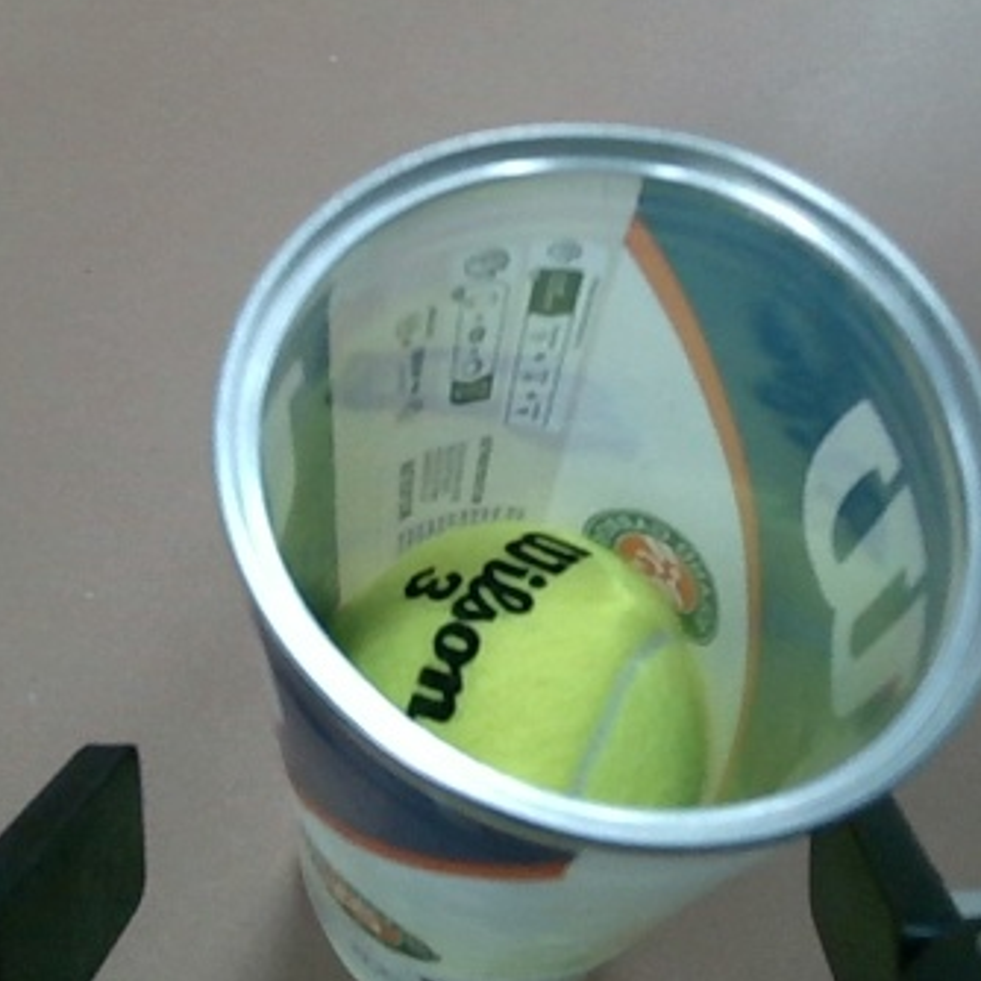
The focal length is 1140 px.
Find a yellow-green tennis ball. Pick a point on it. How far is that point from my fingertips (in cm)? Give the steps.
Where the fingertips would meet: pixel (477, 819), depth ≈ 16.4 cm
Yellow-green tennis ball: pixel (536, 674), depth ≈ 16.6 cm
Ahead = object depth - fingertip depth = 16.6 - 16.4 = 0.2 cm
Right of the fingertips ≈ 0.8 cm
Down from the fingertips ≈ -2.1 cm
Total distance = √(ahead² + right² + down²) = √(0.2² + 0.8² + (-2.1)²) = 2.3 cm
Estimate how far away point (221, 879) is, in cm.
26.3
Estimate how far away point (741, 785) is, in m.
0.16
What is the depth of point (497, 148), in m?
0.12
